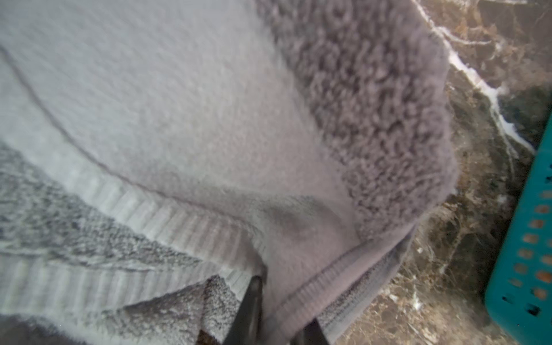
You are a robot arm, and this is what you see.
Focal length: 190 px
### depth from camera for pixel (107, 67)
A rough figure will do.
About 5 cm.

### Depth estimate for pixel (478, 77), please. A rough figure will do.
About 16 cm.

### Is it the case that pixel (461, 308) lies farther from the camera than pixel (129, 111)?
Yes.

